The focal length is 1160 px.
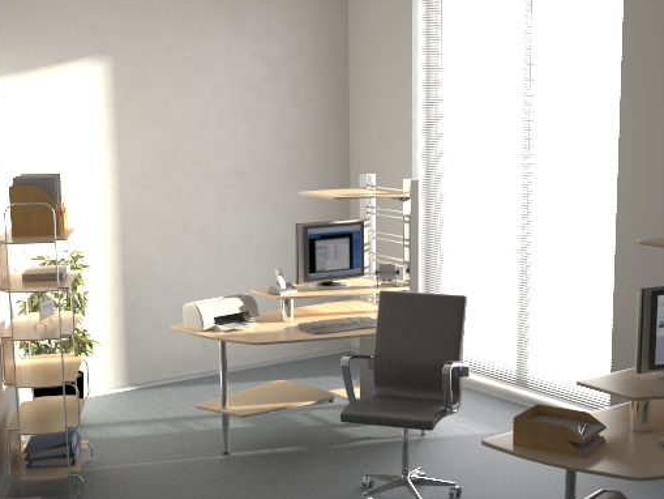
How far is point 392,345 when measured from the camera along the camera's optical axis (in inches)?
244

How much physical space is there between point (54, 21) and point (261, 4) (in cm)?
158

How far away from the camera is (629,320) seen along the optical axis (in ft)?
22.6

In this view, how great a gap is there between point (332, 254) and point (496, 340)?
1.65m

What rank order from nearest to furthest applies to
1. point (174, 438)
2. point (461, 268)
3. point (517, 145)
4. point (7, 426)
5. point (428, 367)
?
point (428, 367) < point (7, 426) < point (174, 438) < point (517, 145) < point (461, 268)

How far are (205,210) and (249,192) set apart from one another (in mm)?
392

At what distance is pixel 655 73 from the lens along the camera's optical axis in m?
6.58

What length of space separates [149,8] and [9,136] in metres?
1.32

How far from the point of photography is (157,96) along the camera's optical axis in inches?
323

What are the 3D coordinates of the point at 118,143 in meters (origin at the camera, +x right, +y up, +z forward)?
(-1.46, 0.73, 8.09)

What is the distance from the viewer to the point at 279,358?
29.6 ft

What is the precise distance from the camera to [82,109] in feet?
26.0

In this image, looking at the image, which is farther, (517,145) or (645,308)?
(517,145)

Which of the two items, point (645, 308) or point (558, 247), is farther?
point (558, 247)

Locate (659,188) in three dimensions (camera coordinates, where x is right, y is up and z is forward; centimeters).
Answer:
(190, 35, 663)

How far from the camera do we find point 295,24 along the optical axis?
28.8 ft

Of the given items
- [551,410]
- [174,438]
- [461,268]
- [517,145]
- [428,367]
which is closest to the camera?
[551,410]

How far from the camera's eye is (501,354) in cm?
799

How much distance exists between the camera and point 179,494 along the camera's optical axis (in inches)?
244

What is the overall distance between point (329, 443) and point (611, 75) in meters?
2.85

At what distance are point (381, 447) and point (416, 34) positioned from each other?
3.14m

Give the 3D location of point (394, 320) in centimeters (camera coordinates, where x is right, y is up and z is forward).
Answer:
(34, -38, 622)

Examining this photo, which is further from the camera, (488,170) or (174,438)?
(488,170)
